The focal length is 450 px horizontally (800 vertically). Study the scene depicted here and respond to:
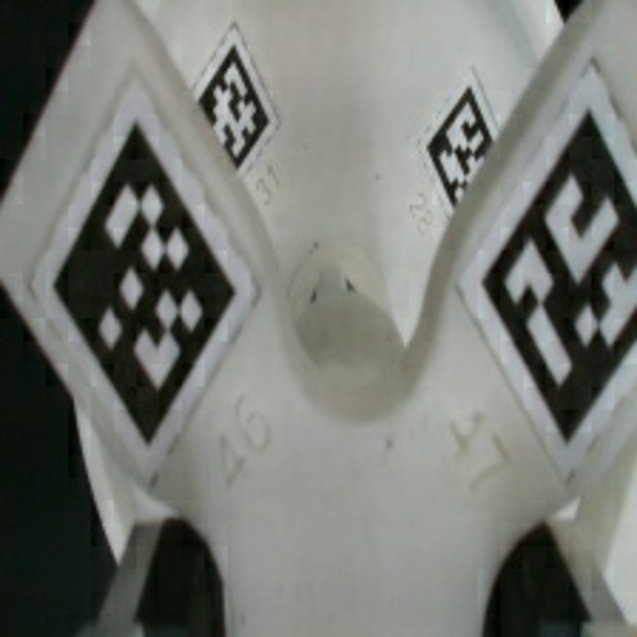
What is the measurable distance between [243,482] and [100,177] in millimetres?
32

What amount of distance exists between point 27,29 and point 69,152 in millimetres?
143

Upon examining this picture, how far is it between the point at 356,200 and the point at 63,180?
126mm

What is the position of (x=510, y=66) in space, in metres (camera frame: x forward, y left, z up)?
(0.169, -0.070, 0.052)

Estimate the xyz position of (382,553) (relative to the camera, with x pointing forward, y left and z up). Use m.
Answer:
(0.073, -0.010, -0.022)

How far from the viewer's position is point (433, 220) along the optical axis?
17.8 centimetres

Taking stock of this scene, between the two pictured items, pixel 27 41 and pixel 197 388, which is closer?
pixel 197 388

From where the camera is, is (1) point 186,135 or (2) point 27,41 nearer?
(1) point 186,135

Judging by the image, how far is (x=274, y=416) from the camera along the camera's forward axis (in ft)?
0.22

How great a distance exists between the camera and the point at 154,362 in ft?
0.22

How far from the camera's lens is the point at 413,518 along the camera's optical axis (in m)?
0.07

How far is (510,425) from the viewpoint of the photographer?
0.220ft

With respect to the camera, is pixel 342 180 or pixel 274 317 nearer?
pixel 274 317

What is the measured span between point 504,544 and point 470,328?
0.073 feet

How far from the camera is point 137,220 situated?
62 millimetres

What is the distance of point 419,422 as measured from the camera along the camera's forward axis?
0.07 meters

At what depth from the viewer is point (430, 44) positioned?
169 millimetres

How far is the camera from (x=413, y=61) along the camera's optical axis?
0.17m

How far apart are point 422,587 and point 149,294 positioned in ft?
0.16

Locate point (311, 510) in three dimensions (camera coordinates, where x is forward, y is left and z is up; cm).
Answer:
(7.1, 0.2, -1.8)

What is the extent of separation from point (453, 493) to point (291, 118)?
0.400 ft
